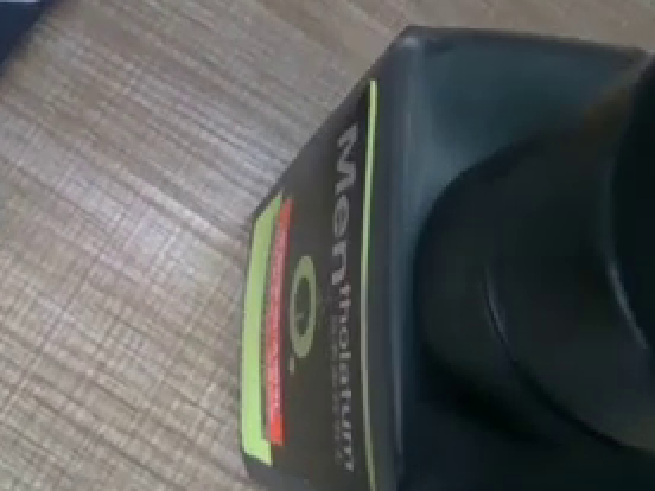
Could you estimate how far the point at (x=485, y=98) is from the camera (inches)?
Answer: 3.6 inches
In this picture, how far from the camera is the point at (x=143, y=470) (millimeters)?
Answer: 171 millimeters
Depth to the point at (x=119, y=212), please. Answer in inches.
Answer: 7.0 inches
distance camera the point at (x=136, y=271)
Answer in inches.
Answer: 7.0 inches
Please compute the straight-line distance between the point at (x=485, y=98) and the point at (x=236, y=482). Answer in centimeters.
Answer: 11.7 centimeters
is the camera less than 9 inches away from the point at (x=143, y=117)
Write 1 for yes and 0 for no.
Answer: 1
